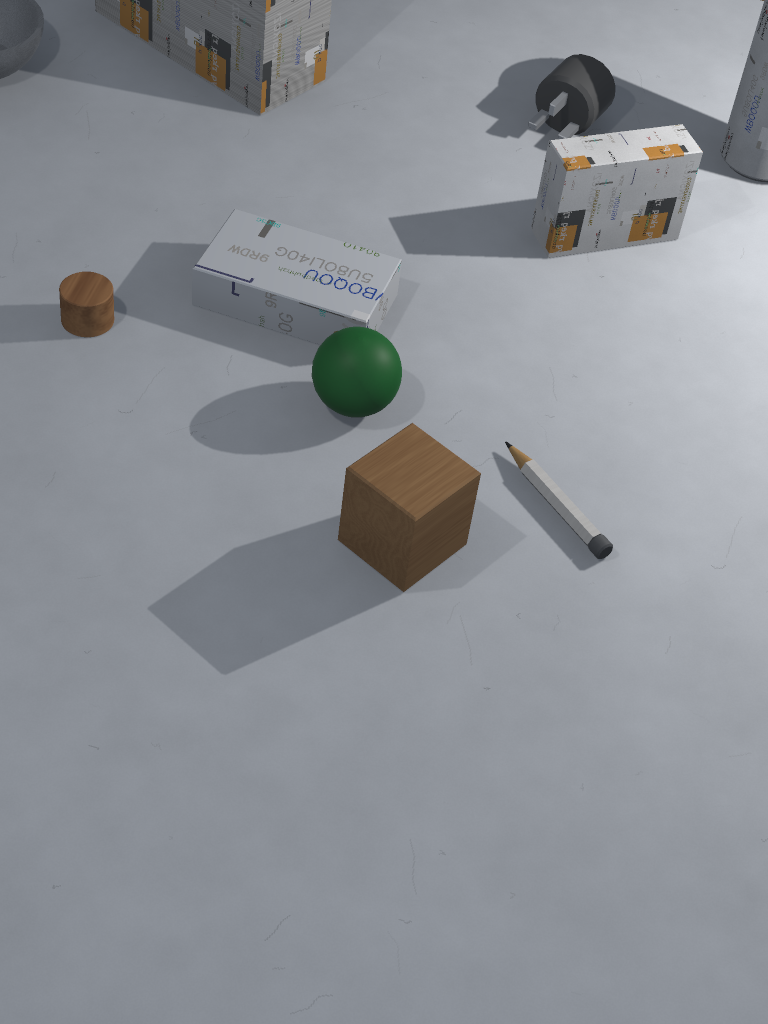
What's the camera depth reading for the pencil at (x=562, y=504)?
(a) 0.405 m (b) 0.190 m (c) 0.863 m
(c) 0.863 m

Length of the straight line joining the ball at (x=356, y=372) and the charger at (x=574, y=96)?
(a) 0.481 m (b) 0.316 m
(b) 0.316 m

Given the charger at (x=574, y=96) and the ball at (x=356, y=372), return the one closer to the camera.
(a) the ball (b) the charger
(a) the ball

